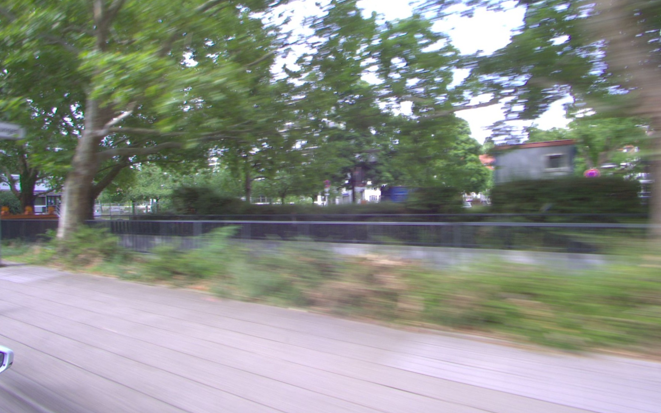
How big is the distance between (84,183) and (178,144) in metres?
3.06

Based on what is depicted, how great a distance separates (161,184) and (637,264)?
58922 millimetres

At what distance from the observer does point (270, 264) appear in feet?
18.7

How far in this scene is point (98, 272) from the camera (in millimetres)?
7527

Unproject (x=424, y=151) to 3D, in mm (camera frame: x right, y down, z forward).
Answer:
(2927, -1650, 11455)

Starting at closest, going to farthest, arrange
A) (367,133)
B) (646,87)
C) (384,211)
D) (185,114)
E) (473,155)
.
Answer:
(646,87), (185,114), (367,133), (384,211), (473,155)

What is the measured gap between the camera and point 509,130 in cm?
1246

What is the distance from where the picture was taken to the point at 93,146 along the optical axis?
9.32 meters

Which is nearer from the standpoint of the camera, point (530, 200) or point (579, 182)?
point (579, 182)

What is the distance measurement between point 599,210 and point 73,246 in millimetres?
12664

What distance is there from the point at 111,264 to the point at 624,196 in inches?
455

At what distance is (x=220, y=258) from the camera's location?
5.94 m

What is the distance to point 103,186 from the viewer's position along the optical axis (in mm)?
25235

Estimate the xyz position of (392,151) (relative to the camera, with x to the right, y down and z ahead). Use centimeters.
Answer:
(519, -439, 3070)

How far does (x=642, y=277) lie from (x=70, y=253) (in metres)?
10.2

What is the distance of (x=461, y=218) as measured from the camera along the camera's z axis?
1073 cm

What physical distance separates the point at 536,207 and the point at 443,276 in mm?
3007

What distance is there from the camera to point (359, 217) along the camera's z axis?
1240 cm

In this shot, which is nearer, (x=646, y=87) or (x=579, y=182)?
(x=646, y=87)

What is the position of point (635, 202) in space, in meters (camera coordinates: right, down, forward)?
(7.11, -0.08, 8.43)

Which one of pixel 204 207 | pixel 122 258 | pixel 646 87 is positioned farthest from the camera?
pixel 204 207

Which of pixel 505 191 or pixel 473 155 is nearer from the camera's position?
pixel 505 191

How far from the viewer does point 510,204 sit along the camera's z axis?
10335mm
